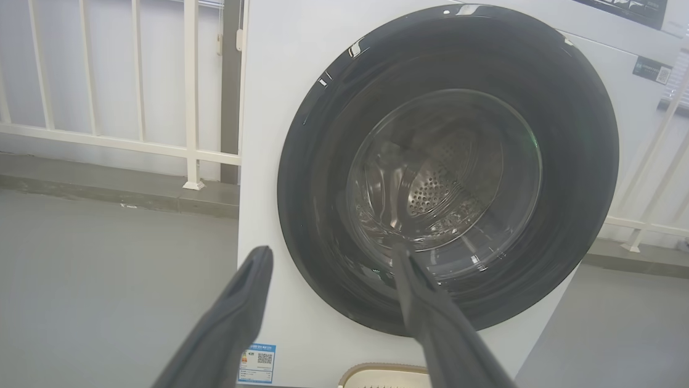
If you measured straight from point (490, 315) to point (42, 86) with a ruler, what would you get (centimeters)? Somewhere around 152.5 cm.
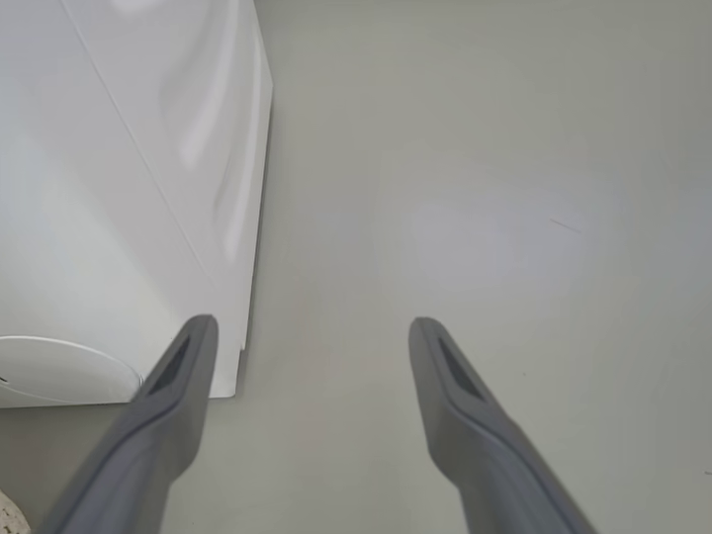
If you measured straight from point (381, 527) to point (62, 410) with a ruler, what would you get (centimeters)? Somewhere around 25.5 cm.
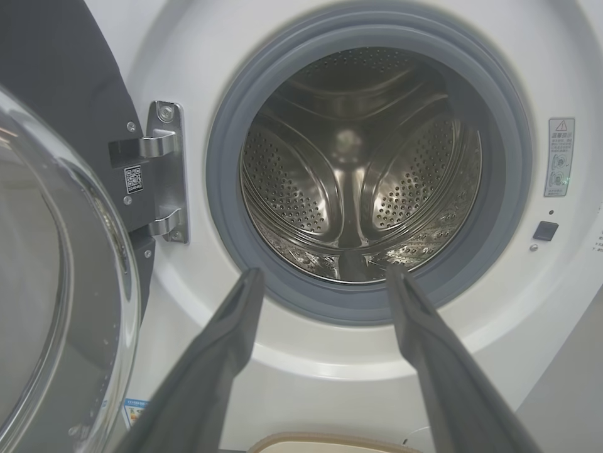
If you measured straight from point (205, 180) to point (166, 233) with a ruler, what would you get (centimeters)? Somewhere around 7.3 cm.
